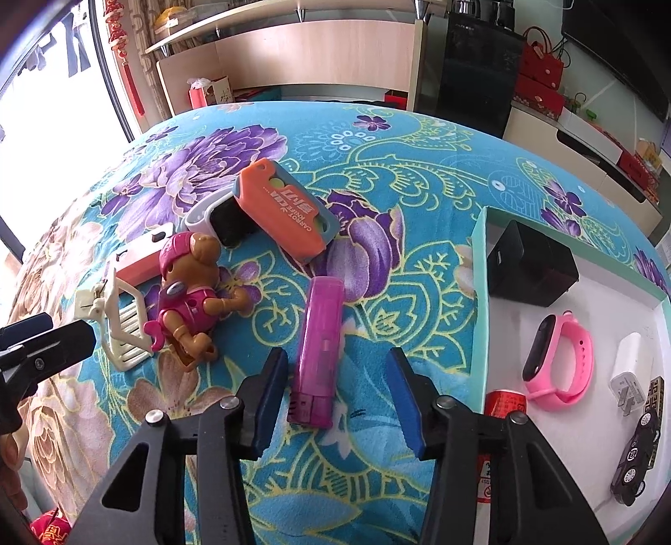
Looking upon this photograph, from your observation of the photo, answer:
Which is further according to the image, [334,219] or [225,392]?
[334,219]

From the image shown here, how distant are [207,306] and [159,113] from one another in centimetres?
160.0

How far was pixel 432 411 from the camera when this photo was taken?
71 mm

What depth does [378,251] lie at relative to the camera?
163mm

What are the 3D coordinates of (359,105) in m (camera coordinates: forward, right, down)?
(0.295, 0.035, -0.259)

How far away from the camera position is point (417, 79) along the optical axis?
611mm

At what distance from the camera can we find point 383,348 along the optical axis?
0.127 meters

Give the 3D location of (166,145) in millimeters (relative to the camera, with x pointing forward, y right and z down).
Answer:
(284, -256, -217)

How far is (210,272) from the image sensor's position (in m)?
0.130

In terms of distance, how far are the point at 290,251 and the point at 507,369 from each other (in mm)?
142

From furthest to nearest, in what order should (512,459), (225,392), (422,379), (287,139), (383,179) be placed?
(287,139) > (383,179) > (225,392) > (422,379) > (512,459)

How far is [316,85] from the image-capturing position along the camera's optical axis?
3.993 feet

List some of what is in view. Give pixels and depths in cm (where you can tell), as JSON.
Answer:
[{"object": "white hair clip", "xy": [122, 331]}, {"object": "purple lighter", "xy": [319, 348], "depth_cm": 12.0}, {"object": "black toy car", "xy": [635, 457]}, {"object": "red can", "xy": [503, 407], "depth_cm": 8.6}, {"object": "teal-rimmed white box", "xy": [480, 268], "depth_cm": 12.5}, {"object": "black cube", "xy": [531, 268], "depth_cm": 10.8}]

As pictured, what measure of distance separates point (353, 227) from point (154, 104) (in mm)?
1574

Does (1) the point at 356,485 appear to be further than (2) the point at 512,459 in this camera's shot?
Yes

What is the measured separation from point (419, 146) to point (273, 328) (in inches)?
8.92

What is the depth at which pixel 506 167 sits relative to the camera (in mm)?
213

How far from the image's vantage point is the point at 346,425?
10.6cm
